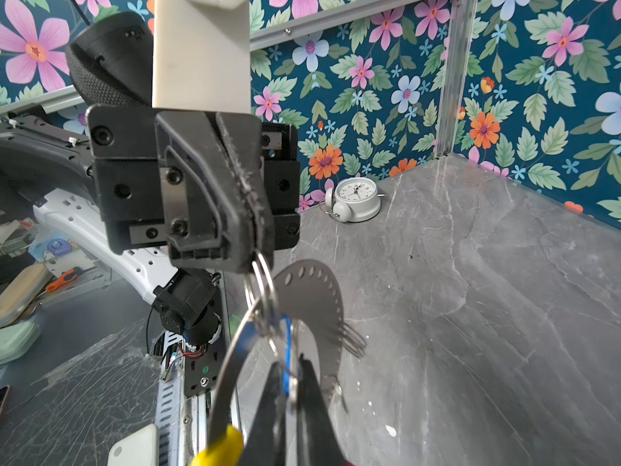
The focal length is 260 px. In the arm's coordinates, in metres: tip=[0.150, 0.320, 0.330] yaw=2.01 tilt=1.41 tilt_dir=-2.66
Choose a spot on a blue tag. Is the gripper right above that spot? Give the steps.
Blue tag: at (287, 362)
Going straight down, the gripper lands at: (286, 374)
Error right in the image ≈ 0.004 m
Error up in the image ≈ -0.005 m (as if seen from straight overhead; perspective puts the point's pixel above the landing spot)
Image right, in the arm's axes = (cos(yaw), sin(yaw)) = (cos(2.01), sin(2.01)) = (-0.425, 0.905)
Image up, in the arm's axes = (-sin(yaw), cos(yaw)) = (-0.905, -0.425)
Move = error right * image right + error up * image up = 0.004 * (-0.425, 0.905) + (-0.005) * (-0.905, -0.425) = (0.003, 0.006) m
Goal = tip + move = (0.150, 0.320) + (0.003, 0.006) = (0.153, 0.326) m
Length of the move = sqrt(0.003^2 + 0.006^2) = 0.007 m
Lined up (within 0.02 m)? 0.007 < 0.02, so yes
